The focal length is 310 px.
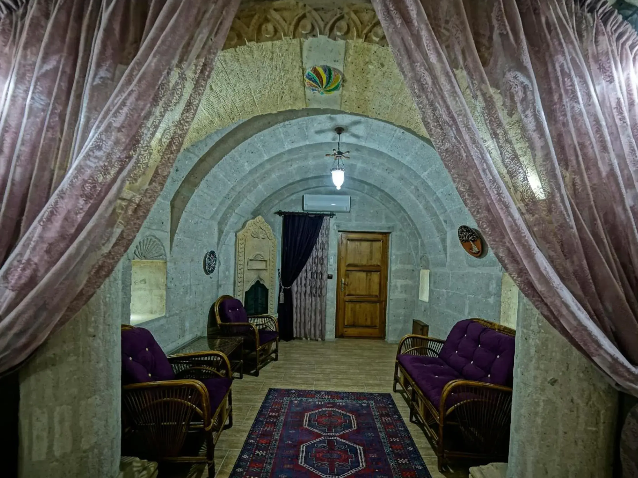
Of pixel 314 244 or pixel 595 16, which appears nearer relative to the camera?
pixel 595 16

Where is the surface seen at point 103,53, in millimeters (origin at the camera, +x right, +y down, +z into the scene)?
(-935, -806, 1338)

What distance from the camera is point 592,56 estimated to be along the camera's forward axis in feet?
4.41

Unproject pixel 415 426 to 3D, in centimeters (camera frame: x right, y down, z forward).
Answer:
(98, 189, 312)

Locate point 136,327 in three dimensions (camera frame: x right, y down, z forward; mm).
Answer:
(-1714, 828, 2894)

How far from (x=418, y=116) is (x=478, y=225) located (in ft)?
5.01

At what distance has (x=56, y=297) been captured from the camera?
118cm

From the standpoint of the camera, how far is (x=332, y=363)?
5.01 metres

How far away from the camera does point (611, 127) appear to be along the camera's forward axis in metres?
1.27

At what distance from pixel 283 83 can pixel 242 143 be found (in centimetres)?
178

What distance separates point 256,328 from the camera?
4568 millimetres

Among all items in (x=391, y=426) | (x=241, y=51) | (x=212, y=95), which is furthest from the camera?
(x=391, y=426)

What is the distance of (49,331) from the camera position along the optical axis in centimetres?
120

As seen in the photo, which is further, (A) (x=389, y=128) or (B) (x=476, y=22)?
(A) (x=389, y=128)

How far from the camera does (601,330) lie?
1157mm

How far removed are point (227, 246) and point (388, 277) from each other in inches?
133

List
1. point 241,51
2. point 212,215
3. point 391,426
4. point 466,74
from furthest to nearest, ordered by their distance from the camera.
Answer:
point 212,215
point 391,426
point 241,51
point 466,74

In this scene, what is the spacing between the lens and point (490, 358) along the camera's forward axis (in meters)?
2.88

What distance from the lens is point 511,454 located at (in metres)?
1.45

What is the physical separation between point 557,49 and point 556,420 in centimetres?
155

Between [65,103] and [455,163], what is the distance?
1691 mm

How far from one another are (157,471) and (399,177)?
180 inches

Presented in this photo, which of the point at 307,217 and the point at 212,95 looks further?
the point at 307,217
